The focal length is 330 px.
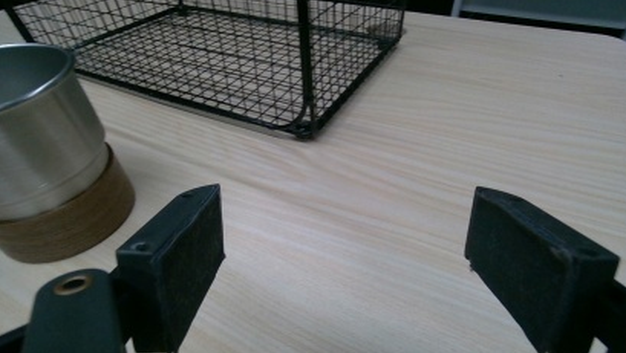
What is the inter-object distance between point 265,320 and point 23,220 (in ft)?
0.387

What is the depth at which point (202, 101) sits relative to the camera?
0.936 feet

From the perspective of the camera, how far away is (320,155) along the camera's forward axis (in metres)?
0.229

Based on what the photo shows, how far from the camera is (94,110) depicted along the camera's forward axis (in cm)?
16.6

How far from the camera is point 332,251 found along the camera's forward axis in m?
0.170

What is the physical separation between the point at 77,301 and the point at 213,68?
0.313 metres

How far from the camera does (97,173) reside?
0.545 ft

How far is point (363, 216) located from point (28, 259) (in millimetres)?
174

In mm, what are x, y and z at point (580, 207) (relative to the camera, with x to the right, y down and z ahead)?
(152, 17, 188)

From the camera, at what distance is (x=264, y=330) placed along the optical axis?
14.1 cm

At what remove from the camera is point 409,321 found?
143mm

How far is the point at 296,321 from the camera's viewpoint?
14.4 centimetres

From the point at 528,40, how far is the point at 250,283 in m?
0.394

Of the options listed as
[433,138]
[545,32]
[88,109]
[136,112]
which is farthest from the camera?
[545,32]

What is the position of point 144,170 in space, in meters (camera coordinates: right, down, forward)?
(-0.112, -0.004, 0.221)

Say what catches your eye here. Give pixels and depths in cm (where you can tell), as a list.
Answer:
- cup (40,148): 13.6 cm
- basket (302,71)

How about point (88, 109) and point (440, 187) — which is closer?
point (88, 109)

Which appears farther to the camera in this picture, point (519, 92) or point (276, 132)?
point (519, 92)
